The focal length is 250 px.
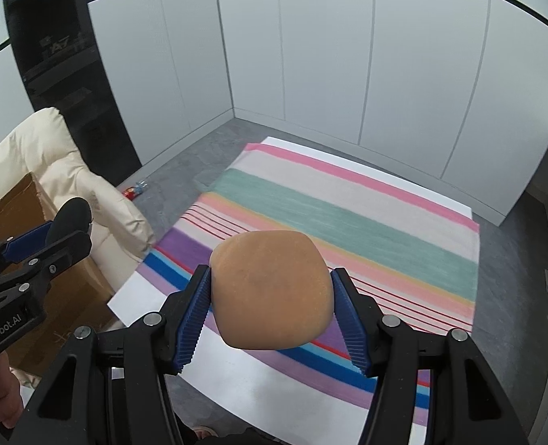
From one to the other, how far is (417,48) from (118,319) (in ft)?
4.199

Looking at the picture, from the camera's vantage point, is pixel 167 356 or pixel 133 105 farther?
pixel 133 105

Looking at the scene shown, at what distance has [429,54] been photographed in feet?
2.200

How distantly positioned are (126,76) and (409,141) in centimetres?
139.2

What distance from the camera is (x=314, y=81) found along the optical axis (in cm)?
109.9

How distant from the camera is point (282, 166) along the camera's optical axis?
547mm

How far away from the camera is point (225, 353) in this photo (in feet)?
1.018

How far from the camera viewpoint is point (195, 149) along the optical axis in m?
1.415

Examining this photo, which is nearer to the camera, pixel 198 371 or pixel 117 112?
pixel 198 371

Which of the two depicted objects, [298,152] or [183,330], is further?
[298,152]

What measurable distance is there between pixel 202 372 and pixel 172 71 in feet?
4.407

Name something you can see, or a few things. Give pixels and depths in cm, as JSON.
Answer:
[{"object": "tan cushion", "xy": [271, 294], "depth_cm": 10.7}]

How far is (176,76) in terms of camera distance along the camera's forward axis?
1.100m

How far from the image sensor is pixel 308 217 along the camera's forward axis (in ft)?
1.491

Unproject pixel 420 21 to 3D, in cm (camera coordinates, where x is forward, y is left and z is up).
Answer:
(58.7, -57.5, 75.6)

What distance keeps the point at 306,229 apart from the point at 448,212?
1.055ft

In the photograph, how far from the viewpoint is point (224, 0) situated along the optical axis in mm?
968

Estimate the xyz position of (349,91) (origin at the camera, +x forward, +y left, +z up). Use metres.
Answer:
(1.028, -0.367, 0.620)
